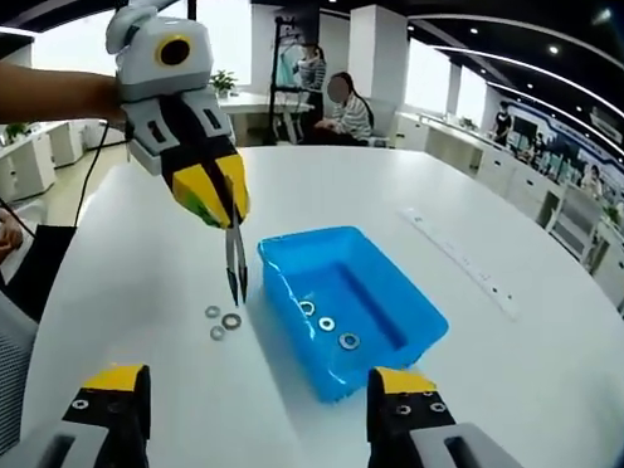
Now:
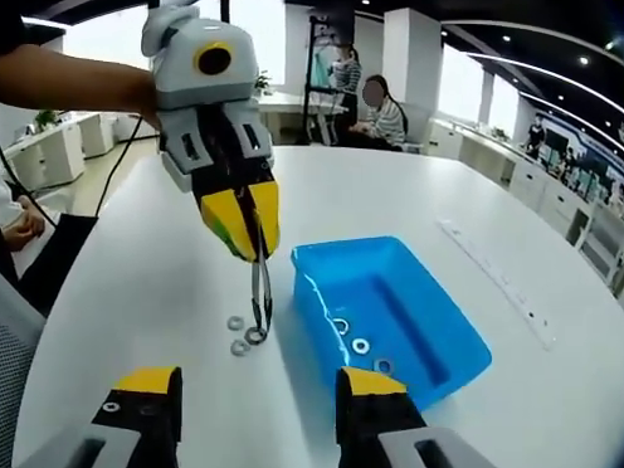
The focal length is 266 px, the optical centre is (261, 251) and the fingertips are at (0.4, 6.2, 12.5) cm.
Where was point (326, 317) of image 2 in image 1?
[293, 300]
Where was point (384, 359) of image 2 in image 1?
[349, 334]
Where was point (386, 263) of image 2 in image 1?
[347, 251]
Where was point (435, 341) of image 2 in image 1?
[395, 315]
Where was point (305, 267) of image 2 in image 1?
[271, 257]
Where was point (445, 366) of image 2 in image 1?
[405, 336]
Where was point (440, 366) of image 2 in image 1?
[401, 336]
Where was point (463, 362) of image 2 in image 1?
[421, 332]
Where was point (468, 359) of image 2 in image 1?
[426, 328]
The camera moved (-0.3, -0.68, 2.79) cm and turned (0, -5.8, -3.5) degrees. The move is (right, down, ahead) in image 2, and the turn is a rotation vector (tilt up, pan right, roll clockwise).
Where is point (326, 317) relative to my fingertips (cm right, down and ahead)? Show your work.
Same point in image 1: (293, 300)
Lens distortion: too large to triangulate
Depth ≈ 18.0 cm
Right of the camera ≈ 4.6 cm
Down from the camera ≈ 4.7 cm
From the fingertips = (right, down, depth) - fingertips = (4.6, 4.7, 18.0) - (0.4, 6.2, 12.5) = (4.2, -1.5, 5.5) cm
If I closed now, would that point be between the fingertips? no
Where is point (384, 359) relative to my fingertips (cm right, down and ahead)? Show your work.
Same point in image 1: (349, 334)
Lens distortion: too large to triangulate
Depth ≈ 19.4 cm
Right of the camera ≈ 10.3 cm
Down from the camera ≈ 9.1 cm
From the fingertips = (right, down, depth) - fingertips = (10.3, 9.1, 19.4) - (0.4, 6.2, 12.5) = (9.9, 2.9, 6.9) cm
If I closed now, would that point be between the fingertips? no
